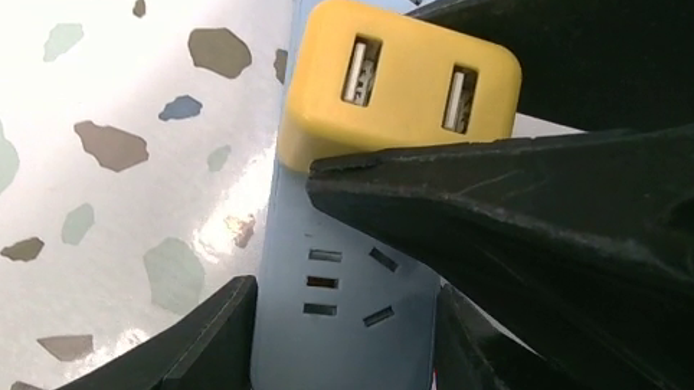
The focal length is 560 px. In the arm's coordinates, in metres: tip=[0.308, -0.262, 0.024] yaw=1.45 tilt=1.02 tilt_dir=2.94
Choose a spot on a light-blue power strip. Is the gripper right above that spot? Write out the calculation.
Light-blue power strip: pixel (344, 302)
Where the gripper would land: (344, 291)
Offset right in the image: about -0.001 m
Offset up in the image: about -0.002 m
Image right, in the arm's axes = (cos(yaw), sin(yaw)) = (cos(1.45), sin(1.45)) = (0.121, 0.993)
Image up, in the arm's axes = (-sin(yaw), cos(yaw)) = (-0.993, 0.121)
Move = offset right * image right + offset up * image up = -0.001 * (0.121, 0.993) + (-0.002) * (-0.993, 0.121) = (0.002, -0.001) m
Goal = tip + move = (0.308, -0.262) + (0.002, -0.001) = (0.310, -0.263) m
Distance to move = sqrt(0.002^2 + (-0.001)^2) = 0.002 m
Lined up (within 0.02 m)? 0.002 < 0.02, so yes
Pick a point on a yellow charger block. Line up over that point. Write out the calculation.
Yellow charger block: pixel (383, 79)
Where the gripper would land: (344, 291)
Offset right in the image: about 0.003 m
Offset up in the image: about 0.041 m
Image right, in the arm's axes = (cos(yaw), sin(yaw)) = (cos(1.45), sin(1.45)) = (0.121, 0.993)
Image up, in the arm's axes = (-sin(yaw), cos(yaw)) = (-0.993, 0.121)
Move = offset right * image right + offset up * image up = 0.003 * (0.121, 0.993) + 0.041 * (-0.993, 0.121) = (-0.040, 0.008) m
Goal = tip + move = (0.308, -0.262) + (-0.040, 0.008) = (0.268, -0.254) m
Distance to move = sqrt((-0.040)^2 + 0.008^2) = 0.041 m
Lined up before the move (within 0.02 m)? 0.041 >= 0.02, so no
